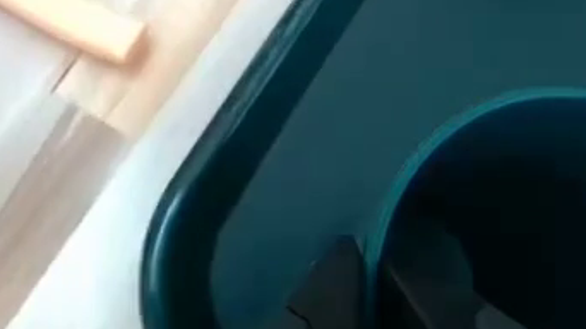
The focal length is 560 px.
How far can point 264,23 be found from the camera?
0.774ft

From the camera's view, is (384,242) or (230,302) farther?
(230,302)

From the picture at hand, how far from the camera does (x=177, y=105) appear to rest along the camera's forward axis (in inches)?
8.86

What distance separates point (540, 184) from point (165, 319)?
0.127 m

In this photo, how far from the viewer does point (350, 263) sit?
3.57 inches

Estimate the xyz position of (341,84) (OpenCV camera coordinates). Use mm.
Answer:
(20, -33, 230)

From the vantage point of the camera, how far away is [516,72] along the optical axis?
9.44 inches

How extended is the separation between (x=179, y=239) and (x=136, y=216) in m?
0.027

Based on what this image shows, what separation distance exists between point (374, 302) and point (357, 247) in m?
0.011

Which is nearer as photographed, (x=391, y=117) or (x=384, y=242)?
(x=384, y=242)

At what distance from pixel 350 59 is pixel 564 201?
12.0 cm

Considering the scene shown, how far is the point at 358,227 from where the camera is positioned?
0.219 metres

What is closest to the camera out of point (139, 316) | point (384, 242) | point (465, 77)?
point (384, 242)

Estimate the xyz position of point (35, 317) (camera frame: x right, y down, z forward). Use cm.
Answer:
(-9.3, 5.6, 20.4)

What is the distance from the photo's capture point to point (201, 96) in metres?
0.226

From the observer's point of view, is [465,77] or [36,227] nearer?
[36,227]

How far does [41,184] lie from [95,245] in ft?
0.103

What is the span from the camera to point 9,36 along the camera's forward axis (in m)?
0.224

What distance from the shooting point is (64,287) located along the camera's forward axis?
8.15 inches

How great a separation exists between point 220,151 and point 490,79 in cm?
12.2

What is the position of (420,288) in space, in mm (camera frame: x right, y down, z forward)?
(18, 18, 79)

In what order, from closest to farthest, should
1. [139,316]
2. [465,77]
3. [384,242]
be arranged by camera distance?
[384,242]
[139,316]
[465,77]

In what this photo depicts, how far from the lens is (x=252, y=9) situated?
237 mm
